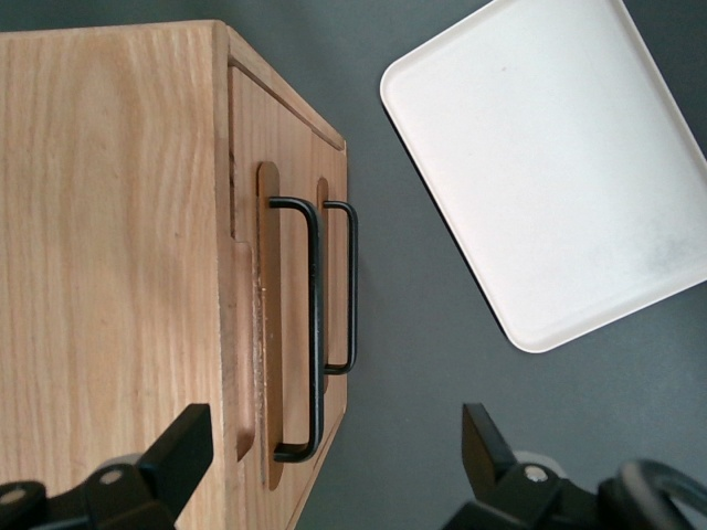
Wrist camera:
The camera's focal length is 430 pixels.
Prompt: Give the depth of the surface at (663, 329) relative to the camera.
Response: The camera is 18.9 in from the surface at (663, 329).

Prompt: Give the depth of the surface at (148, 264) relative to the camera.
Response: The camera is 8.3 in from the surface at (148, 264).

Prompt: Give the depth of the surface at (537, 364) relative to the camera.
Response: The camera is 20.1 in from the surface at (537, 364).

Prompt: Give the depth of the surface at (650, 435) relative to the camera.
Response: The camera is 19.6 in from the surface at (650, 435).

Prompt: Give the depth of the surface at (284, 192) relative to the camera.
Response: The camera is 11.7 in from the surface at (284, 192).

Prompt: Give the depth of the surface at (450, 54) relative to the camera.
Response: The camera is 19.1 in from the surface at (450, 54).

